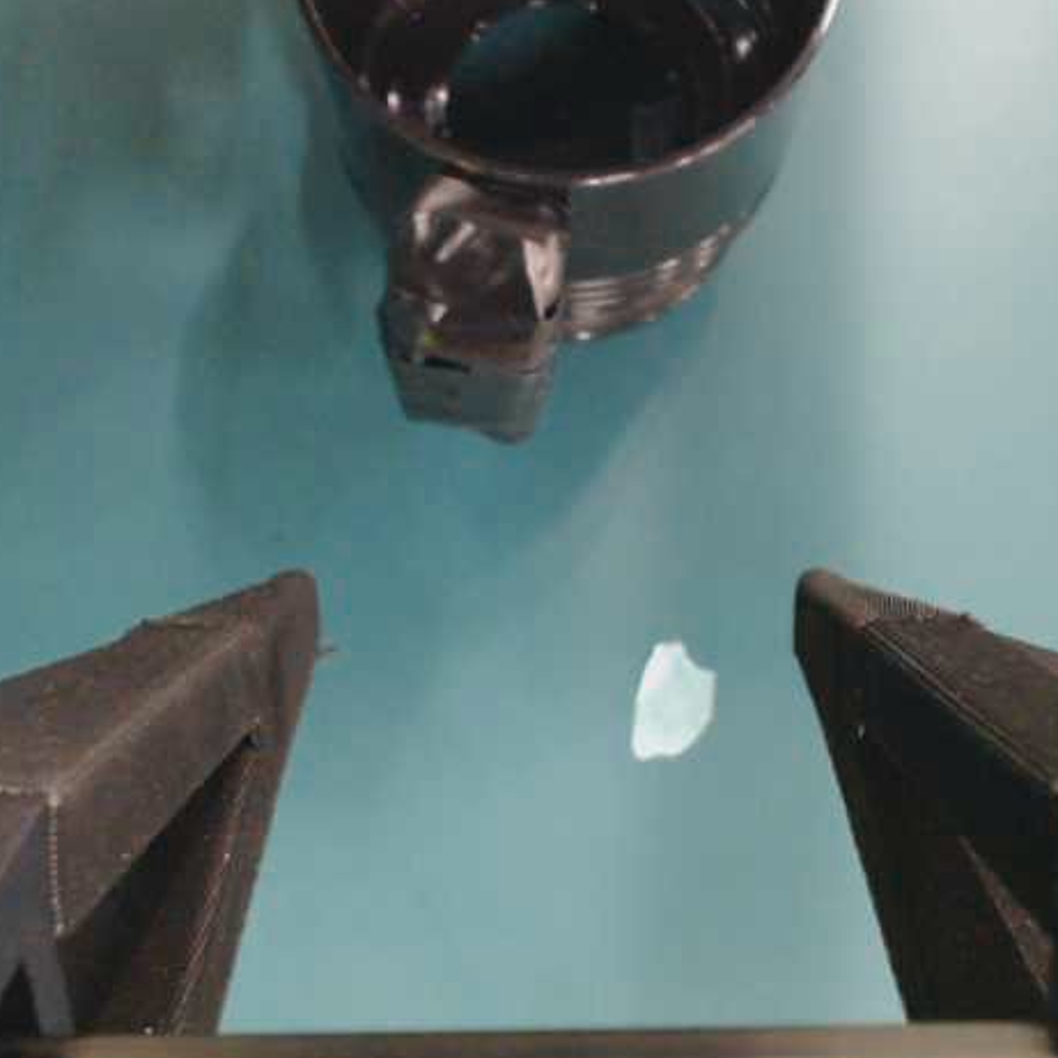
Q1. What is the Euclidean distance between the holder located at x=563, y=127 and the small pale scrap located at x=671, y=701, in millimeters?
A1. Close to 99 mm.

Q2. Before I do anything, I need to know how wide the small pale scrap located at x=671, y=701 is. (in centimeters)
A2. Close to 1.3 cm.

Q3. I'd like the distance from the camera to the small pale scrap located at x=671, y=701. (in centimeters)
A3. Somewhere near 23.4 cm.

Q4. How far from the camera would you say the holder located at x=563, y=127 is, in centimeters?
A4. About 24.9 cm from the camera.

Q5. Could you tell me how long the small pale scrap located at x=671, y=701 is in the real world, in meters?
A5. Best guess, 0.019 m.

